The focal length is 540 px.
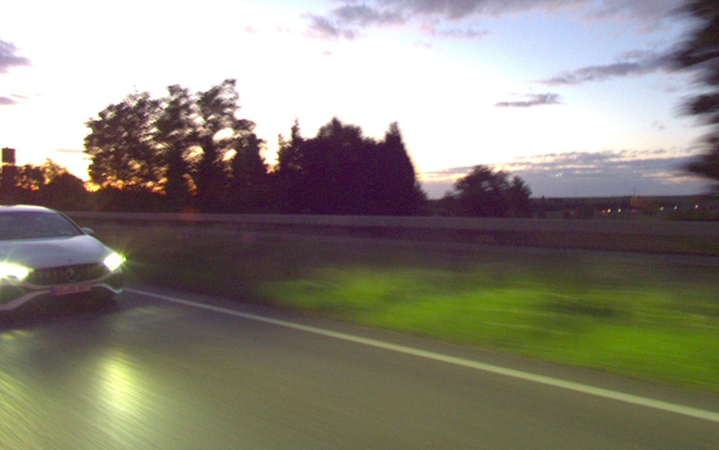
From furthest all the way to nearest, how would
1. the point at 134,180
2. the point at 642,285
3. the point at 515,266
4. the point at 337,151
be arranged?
the point at 134,180, the point at 337,151, the point at 515,266, the point at 642,285

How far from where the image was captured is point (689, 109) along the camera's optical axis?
17786mm

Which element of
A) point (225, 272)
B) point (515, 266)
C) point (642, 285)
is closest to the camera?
point (642, 285)

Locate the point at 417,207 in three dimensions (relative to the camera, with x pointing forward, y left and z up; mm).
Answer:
(34825, -3709, 1108)

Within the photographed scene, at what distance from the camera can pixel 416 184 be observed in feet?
113

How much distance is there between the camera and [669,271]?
6.40 m

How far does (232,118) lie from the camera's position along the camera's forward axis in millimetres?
39032

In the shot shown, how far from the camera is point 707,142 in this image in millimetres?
18548

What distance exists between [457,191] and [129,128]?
3803 centimetres

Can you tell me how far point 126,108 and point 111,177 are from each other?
5.38 metres

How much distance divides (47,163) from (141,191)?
70.3ft

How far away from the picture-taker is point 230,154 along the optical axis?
41169 millimetres

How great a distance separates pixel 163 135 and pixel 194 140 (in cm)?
217

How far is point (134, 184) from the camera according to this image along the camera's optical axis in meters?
43.4

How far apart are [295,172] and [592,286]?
35964 mm

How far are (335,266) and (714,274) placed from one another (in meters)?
4.96

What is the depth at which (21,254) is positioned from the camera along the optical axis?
8129 mm

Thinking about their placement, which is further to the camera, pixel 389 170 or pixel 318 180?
pixel 318 180

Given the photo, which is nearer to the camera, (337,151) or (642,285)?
(642,285)

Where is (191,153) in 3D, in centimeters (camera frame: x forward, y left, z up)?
(3709, 1178, 485)

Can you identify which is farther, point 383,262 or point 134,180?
point 134,180

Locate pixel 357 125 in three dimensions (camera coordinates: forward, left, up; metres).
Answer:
(37.02, 0.18, 6.76)

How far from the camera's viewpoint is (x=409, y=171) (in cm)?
3345
